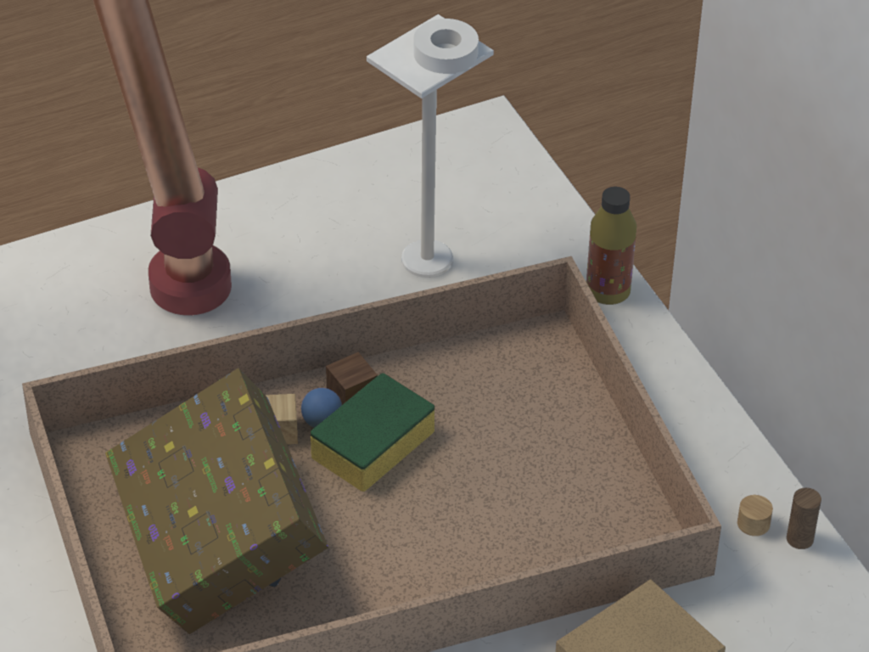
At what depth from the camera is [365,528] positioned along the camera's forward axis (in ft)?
8.123

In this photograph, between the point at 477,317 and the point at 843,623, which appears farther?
the point at 477,317

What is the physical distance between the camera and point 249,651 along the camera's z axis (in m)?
2.278

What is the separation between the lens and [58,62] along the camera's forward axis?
4.460 meters

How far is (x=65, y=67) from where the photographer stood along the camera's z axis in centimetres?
445.0

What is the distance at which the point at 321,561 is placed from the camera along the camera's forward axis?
2.445 meters

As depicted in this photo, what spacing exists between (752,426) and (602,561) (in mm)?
303

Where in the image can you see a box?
[215,502]

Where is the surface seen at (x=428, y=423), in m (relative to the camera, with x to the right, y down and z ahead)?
(-0.006, 0.100, 2.547)

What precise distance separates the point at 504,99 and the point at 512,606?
31.45 inches

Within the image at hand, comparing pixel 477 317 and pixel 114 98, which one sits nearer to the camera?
pixel 477 317

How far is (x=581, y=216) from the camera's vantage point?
281.0 centimetres

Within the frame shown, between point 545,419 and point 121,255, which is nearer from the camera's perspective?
point 545,419

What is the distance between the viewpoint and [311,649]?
7.568 ft

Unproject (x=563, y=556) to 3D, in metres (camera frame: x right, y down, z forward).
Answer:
(0.129, 0.229, 2.453)

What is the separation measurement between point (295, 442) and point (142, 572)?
8.81 inches

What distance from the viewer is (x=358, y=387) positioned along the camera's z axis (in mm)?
2567

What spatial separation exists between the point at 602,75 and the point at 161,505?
7.275 ft
